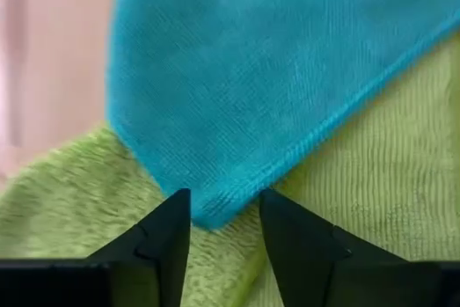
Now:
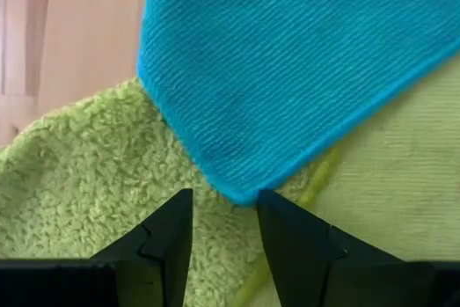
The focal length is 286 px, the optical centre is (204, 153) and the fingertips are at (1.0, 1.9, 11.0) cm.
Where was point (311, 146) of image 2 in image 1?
[273, 168]
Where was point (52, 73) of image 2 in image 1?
[32, 122]
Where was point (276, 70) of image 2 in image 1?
[232, 102]
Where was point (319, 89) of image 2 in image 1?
[275, 115]
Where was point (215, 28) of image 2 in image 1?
[173, 70]
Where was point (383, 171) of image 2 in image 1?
[344, 189]
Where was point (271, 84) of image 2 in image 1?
[230, 116]
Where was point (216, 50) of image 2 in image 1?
[177, 90]
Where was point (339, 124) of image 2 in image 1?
[298, 146]
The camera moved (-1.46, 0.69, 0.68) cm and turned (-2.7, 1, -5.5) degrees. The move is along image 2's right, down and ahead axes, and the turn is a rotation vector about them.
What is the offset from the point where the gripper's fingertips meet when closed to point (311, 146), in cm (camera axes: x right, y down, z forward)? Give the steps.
In image 1: (273, 168)
Lens distortion: small
Corrected for the turn = (273, 168) rotated by (2.7, -1, 5.5) degrees = (267, 161)
Parallax in x = 267 - 311 = -44 px
Pixels from centre = 267 - 204 = 63 px
Depth = (focal length * move right - pixels from centre * move ahead) / parallax = (286 * (-1.46) - 63 * 0.68) / (-44) = (-417.56 - 42.84) / (-44) = -460.4 / (-44) = 10.5 cm
Right of the camera = (x - centre x) * depth / focal length = (311 - 204) * 10.5 / 286 = 3.9 cm
Down from the camera = (y - centre y) * depth / focal length = (146 - 153) * 10.5 / 286 = -0.3 cm
Offset = (right, down, depth) - fingertips = (3.9, -0.3, 10.5) - (1.0, 1.9, 11.0) = (2.9, -2.2, -0.5) cm
Between the fingers? no
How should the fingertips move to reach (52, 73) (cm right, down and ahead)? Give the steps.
In image 1: (32, 122)
Lens distortion: small
Corrected for the turn = (32, 122) rotated by (2.7, -1, 5.5) degrees = (28, 91)
Parallax in x = 28 - 52 = -24 px
Pixels from centre = 28 - 204 = -176 px
Depth = (focal length * move right - pixels from centre * move ahead) / parallax = (286 * (-1.46) - (-176) * 0.68) / (-24) = (-417.56 - (-119.68)) / (-24) = -297.88 / (-24) = 12.4 cm
Right of the camera = (x - centre x) * depth / focal length = (52 - 204) * 12.4 / 286 = -6.6 cm
Down from the camera = (y - centre y) * depth / focal length = (73 - 153) * 12.4 / 286 = -3.5 cm
Offset = (right, down, depth) - fingertips = (-6.6, -3.5, 12.4) - (1.0, 1.9, 11.0) = (-7.6, -5.4, 1.4) cm
Between the fingers? no
